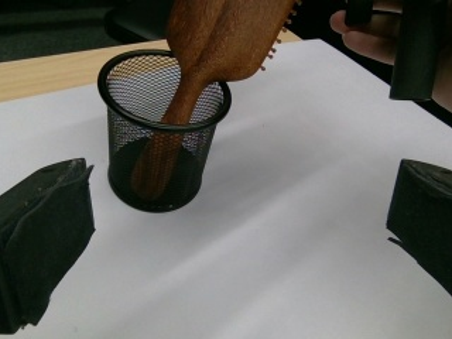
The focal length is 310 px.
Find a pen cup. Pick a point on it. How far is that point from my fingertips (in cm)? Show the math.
Where the fingertips would meet: at (247, 175), depth ≈ 11.2 cm
Pen cup: at (154, 147), depth ≈ 19.9 cm
Forward = object depth - fingertip depth = 19.9 - 11.2 = 8.7 cm
Right of the fingertips ≈ -5.2 cm
Down from the fingertips ≈ -1.6 cm
Total distance = √(forward² + right² + down²) = √(8.7² + (-5.2)² + (-1.6)²) = 10.3 cm
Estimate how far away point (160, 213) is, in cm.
25.5
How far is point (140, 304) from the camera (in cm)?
20.6
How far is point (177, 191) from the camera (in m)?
0.244
